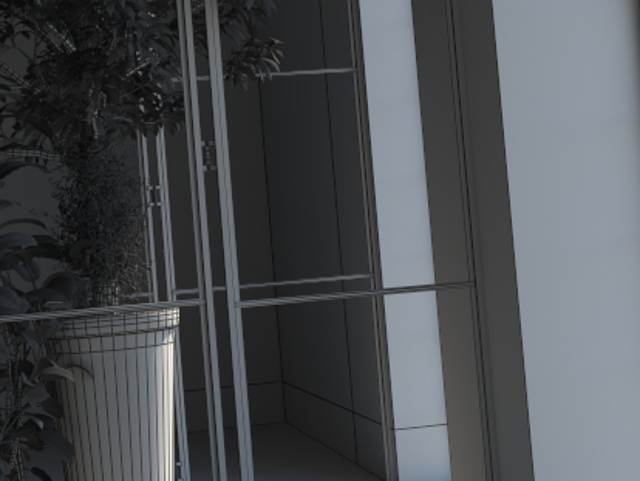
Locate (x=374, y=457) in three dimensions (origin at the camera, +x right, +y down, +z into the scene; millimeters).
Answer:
(311, 1222, 7813)

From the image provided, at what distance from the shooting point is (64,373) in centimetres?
519

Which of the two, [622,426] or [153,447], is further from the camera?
[153,447]

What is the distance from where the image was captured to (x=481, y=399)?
4.98 metres

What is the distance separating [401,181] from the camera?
24.1ft

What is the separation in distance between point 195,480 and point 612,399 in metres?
4.01

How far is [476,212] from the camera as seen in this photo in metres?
4.98

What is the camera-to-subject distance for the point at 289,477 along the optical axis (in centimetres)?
802

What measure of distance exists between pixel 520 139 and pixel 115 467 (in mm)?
2099

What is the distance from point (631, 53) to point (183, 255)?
6331 millimetres

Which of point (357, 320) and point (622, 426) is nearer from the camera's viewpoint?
point (622, 426)

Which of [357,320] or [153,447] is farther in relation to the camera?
[357,320]

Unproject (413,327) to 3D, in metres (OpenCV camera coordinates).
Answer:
(0.50, 0.46, 7.35)

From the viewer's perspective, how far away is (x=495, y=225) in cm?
479

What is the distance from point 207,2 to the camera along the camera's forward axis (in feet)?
15.8

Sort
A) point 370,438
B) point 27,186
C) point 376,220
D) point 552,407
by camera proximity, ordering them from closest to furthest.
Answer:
1. point 552,407
2. point 376,220
3. point 370,438
4. point 27,186

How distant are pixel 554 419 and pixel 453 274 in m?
0.88

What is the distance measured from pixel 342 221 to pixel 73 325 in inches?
118

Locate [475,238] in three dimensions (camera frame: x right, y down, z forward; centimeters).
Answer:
(57, -1, 498)

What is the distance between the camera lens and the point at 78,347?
5.44 metres

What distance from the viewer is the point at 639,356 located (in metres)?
4.70

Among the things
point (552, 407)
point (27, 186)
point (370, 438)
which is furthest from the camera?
point (27, 186)

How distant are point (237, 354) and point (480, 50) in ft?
4.48
